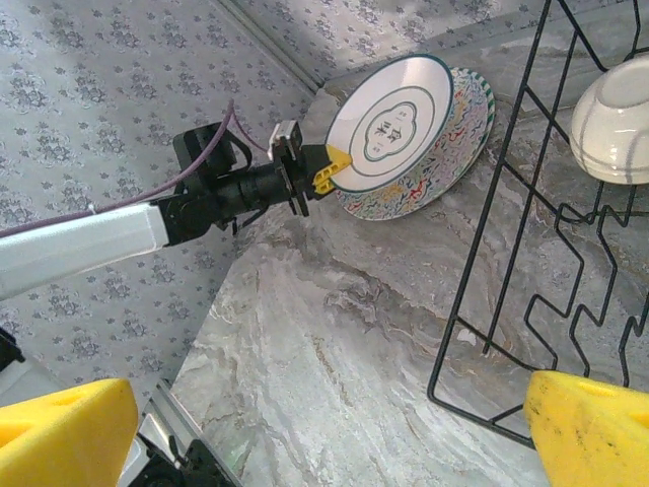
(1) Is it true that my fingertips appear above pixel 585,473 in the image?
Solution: yes
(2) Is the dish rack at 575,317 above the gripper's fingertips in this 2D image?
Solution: yes
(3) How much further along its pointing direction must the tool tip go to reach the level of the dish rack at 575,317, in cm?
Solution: 21.9
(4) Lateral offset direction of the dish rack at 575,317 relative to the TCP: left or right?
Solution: right
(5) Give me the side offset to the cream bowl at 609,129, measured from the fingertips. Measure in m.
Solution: right: 0.235
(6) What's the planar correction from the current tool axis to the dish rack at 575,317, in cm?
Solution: right: 22.3 and down: 13.7
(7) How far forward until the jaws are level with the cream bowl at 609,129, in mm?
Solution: 263
